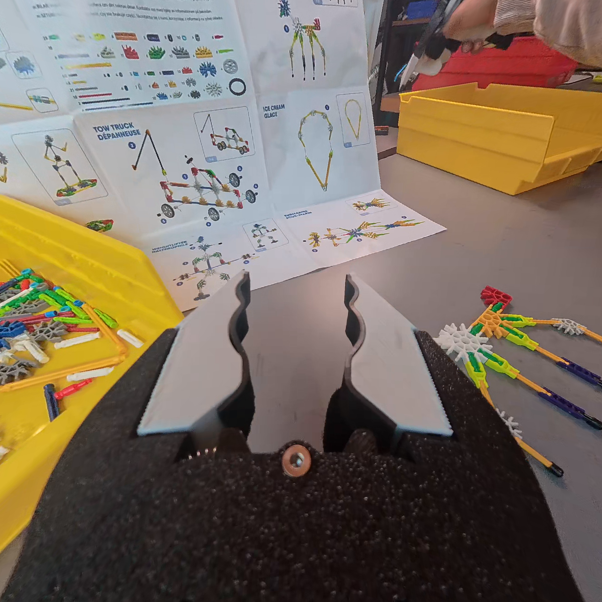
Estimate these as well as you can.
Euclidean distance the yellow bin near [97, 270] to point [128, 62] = 8.6 in
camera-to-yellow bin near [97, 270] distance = 7.1 in
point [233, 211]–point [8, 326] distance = 10.2 in
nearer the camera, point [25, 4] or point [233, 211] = point [25, 4]
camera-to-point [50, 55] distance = 8.5 in
